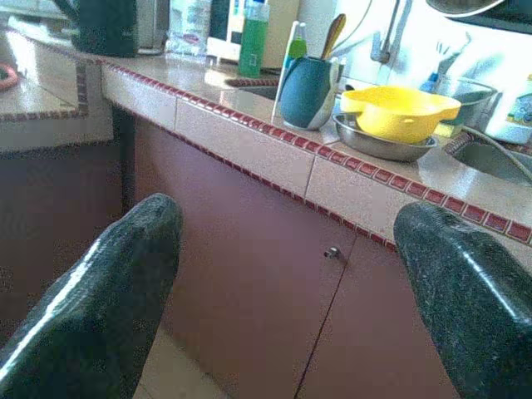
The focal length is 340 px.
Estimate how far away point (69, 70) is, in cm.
71.0
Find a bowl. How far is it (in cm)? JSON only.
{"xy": [396, 114], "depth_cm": 39.1}
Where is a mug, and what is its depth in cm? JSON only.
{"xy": [311, 81], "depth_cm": 45.4}
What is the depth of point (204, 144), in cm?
55.7
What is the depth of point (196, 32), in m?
1.076
